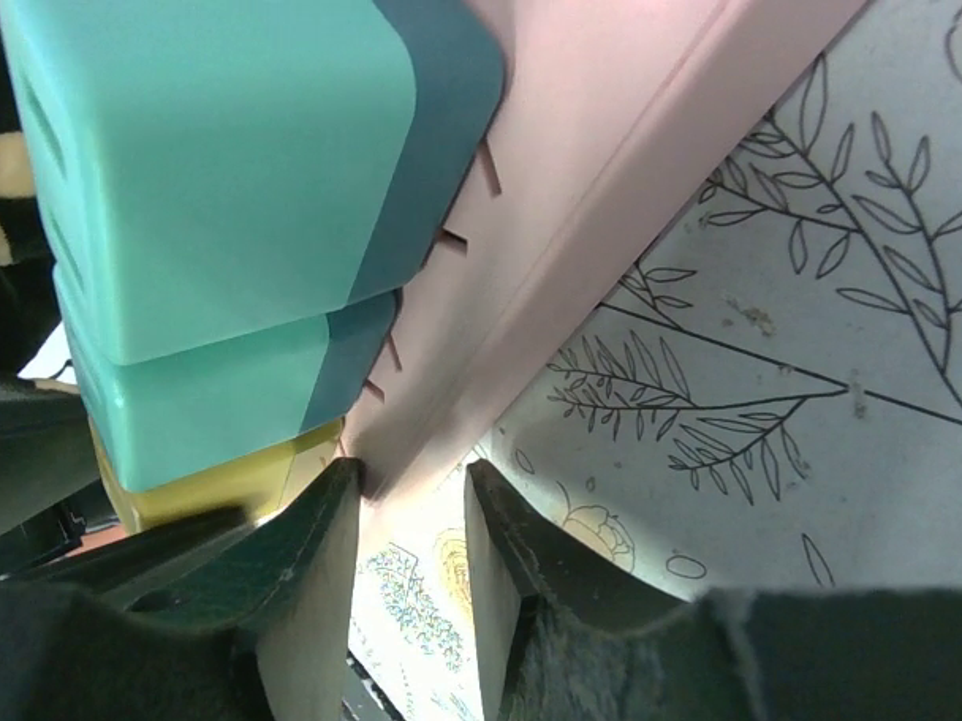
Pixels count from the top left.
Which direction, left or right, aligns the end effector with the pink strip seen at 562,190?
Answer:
It's right for the pink strip seen at 562,190.
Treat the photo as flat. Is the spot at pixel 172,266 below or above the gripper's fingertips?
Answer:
The spot at pixel 172,266 appears above the gripper's fingertips in the photo.
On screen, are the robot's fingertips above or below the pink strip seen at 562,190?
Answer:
The robot's fingertips appear below the pink strip seen at 562,190 in the camera image.
